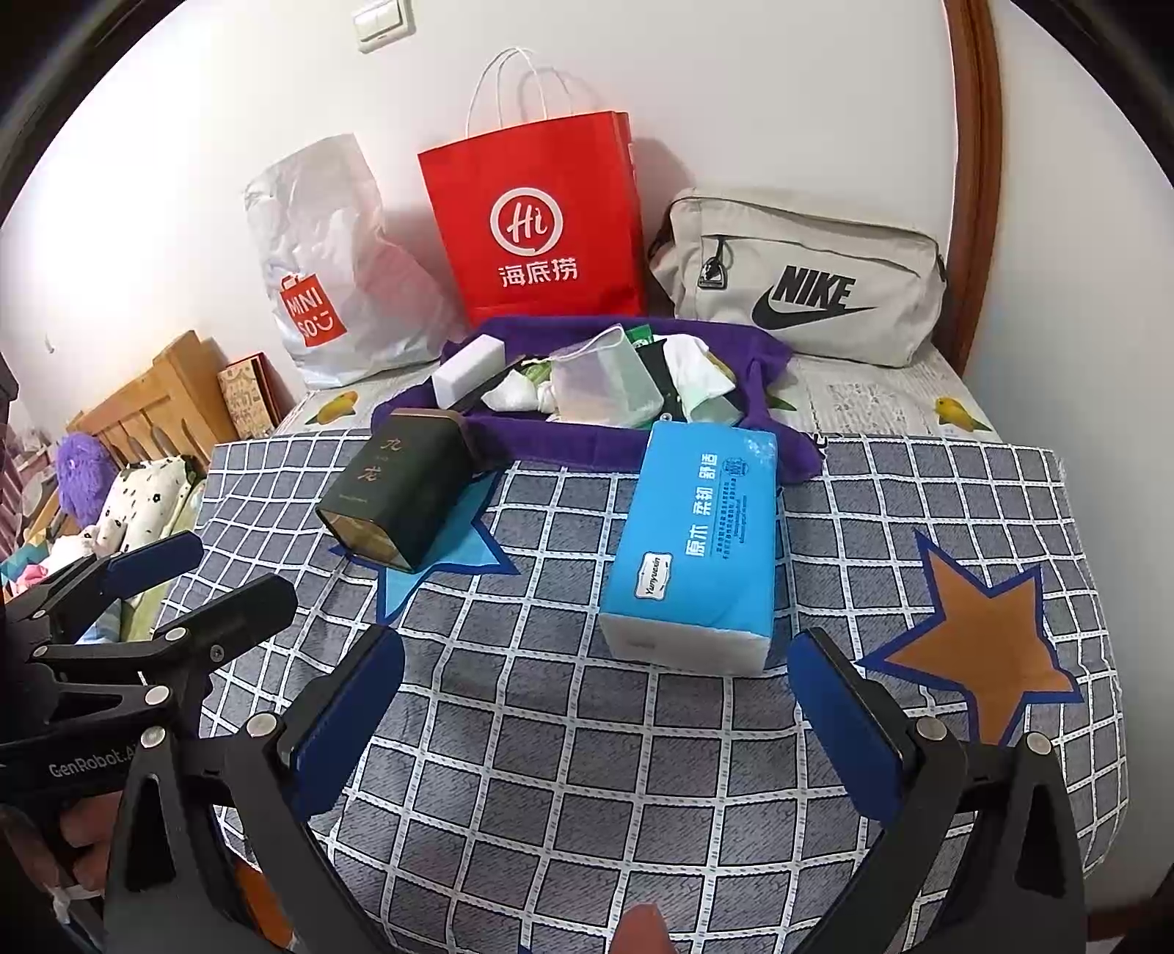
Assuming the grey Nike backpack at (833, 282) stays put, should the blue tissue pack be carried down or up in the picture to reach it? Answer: Up
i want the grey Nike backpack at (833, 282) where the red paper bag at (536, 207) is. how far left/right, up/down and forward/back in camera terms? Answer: Left: 32.2 cm, up: 9.0 cm and forward: 2.4 cm
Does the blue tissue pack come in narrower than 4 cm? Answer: No
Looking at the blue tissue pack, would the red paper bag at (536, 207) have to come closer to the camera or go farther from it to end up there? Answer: Closer
